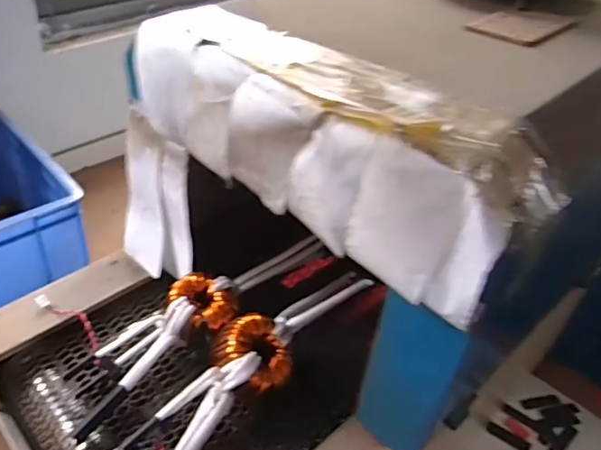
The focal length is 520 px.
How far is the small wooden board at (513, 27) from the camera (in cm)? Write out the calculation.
Endpoints: (465, 26), (567, 30)
Real size ≈ 10.0 cm
Size in the image = √((567 − 465)² + (30 − 26)²) = 102 px
Depth = focal length × real size / size in the image = 520 × 10.0 / 102 = 51.0 cm
